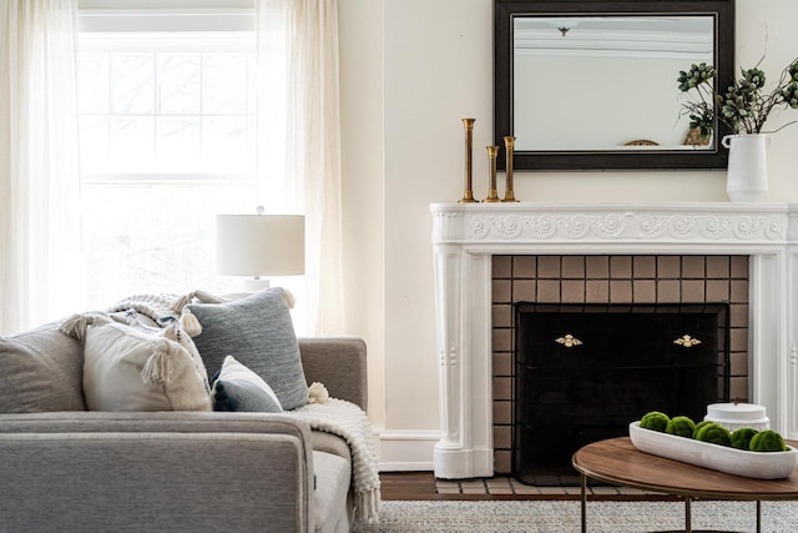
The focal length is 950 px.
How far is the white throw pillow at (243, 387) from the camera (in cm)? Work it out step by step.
Edges: (214, 406), (282, 406)
Real size ≈ 18.5 cm
Size in the image = 282 - 214 = 68 px
Distance from the camera = focal length * real size / size in the image = 950 * 18.5 / 68 = 258.5 cm
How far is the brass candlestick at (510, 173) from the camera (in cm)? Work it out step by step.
Edges: (510, 135), (509, 202)
Real size ≈ 30.3 cm
Size in the image = sqrt((510 - 509)^2 + (202 - 135)^2) = 67 px
Distance from the camera = focal length * real size / size in the image = 950 * 30.3 / 67 = 429.6 cm
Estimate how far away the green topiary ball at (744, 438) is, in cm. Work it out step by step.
Edges: (731, 433), (757, 433)
Real size ≈ 7.0 cm
Size in the image = 757 - 731 = 26 px
Distance from the camera = focal length * real size / size in the image = 950 * 7.0 / 26 = 255.8 cm
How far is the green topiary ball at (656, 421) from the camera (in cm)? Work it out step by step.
Edges: (641, 417), (668, 425)
Real size ≈ 8.4 cm
Size in the image = sqrt((668 - 641)^2 + (425 - 417)^2) = 28 px
Distance from the camera = focal length * real size / size in the image = 950 * 8.4 / 28 = 285.0 cm
